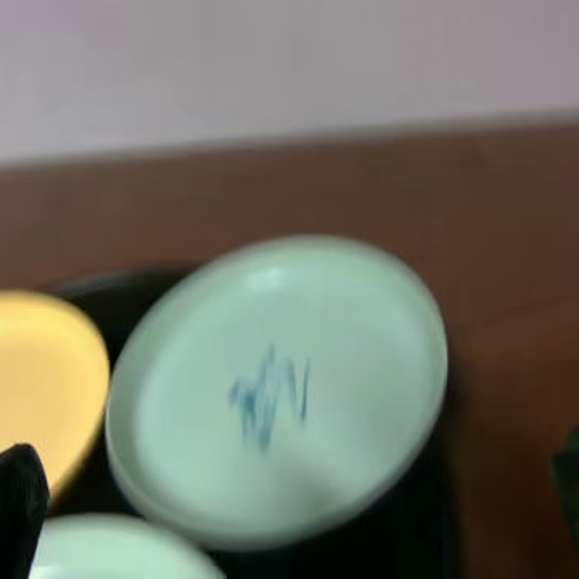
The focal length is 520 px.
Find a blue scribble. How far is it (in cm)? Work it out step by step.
Pixel: (256, 393)
Edge pixels: (243, 428), (309, 362)
Apparent size = √((309 - 243)² + (428 - 362)²) = 93 px
Actual size ≈ 5.0 cm
Distance = focal length · actual size / apparent size = 520 · 5.0 / 93 = 28.0 cm
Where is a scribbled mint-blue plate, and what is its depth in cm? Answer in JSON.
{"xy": [282, 367], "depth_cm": 28.8}
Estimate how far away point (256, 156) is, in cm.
56.4
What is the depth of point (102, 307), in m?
0.369
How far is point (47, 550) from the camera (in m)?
0.223
